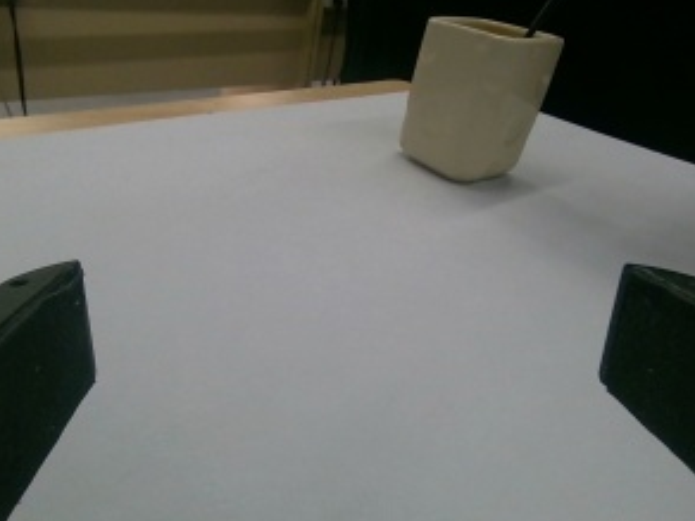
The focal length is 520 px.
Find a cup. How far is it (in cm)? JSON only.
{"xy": [484, 65], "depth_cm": 35.7}
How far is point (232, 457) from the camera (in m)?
0.182
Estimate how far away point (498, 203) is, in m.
0.389
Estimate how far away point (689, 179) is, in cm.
47.9
